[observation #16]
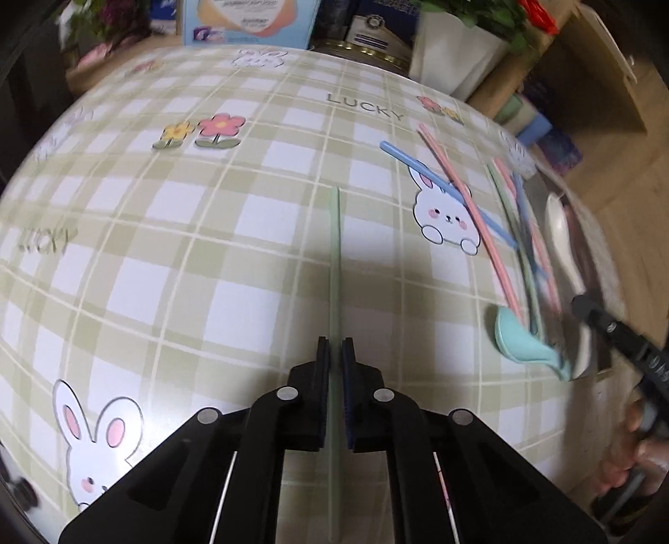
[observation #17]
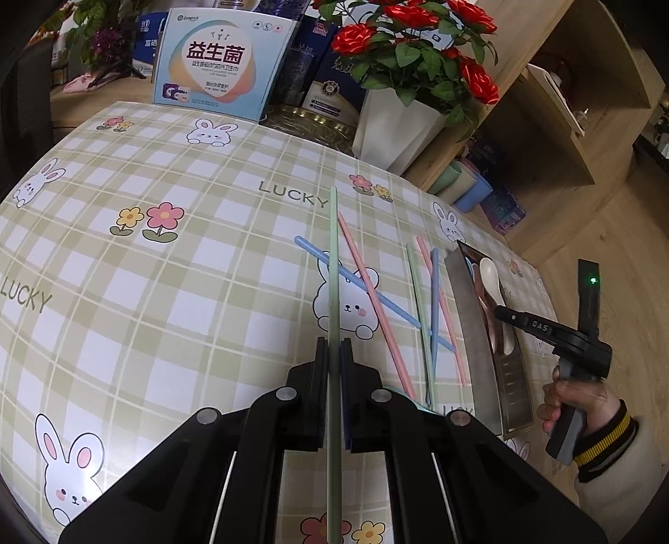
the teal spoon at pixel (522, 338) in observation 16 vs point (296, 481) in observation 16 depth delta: 0.054 metres
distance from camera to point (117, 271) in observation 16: 0.113 metres
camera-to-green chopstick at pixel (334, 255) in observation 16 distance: 0.153 metres
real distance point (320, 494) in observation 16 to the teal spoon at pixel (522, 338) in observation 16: 0.172 metres
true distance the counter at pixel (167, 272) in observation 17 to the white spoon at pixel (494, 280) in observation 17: 0.403 metres
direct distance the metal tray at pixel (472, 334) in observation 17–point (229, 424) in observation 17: 0.301 metres
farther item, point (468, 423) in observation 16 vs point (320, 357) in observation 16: point (320, 357) in observation 16
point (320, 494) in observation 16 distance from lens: 0.097 metres
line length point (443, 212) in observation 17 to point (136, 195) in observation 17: 0.512 metres
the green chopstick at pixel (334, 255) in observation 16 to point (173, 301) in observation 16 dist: 0.096 metres
